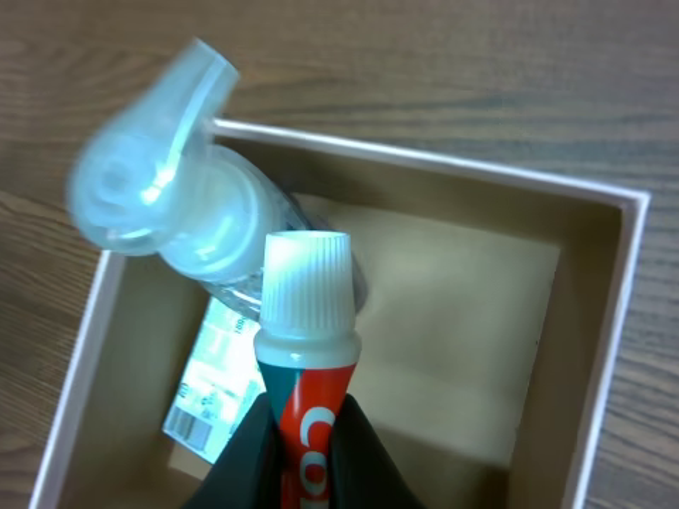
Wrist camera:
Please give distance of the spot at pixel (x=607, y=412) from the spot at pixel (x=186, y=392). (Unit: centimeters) 21.3 cm
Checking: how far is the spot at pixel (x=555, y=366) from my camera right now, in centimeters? 19.6 cm
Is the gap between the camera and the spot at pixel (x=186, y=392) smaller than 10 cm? no
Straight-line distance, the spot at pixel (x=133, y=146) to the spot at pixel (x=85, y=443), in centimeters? 15.1 cm
